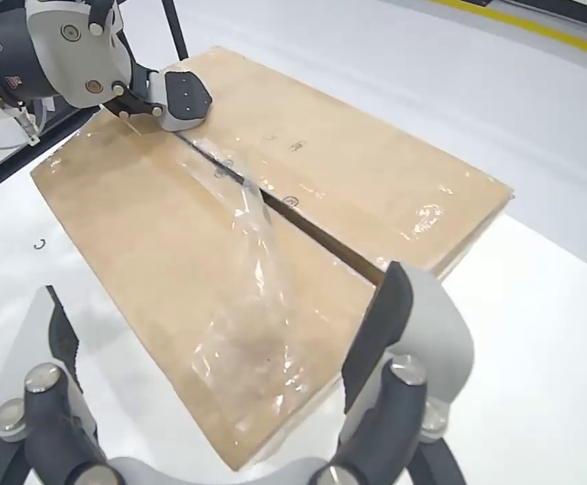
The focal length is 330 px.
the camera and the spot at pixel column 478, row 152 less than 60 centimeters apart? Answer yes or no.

no

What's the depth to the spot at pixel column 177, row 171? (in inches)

9.8 inches

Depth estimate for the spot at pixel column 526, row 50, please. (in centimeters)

165.6 centimeters

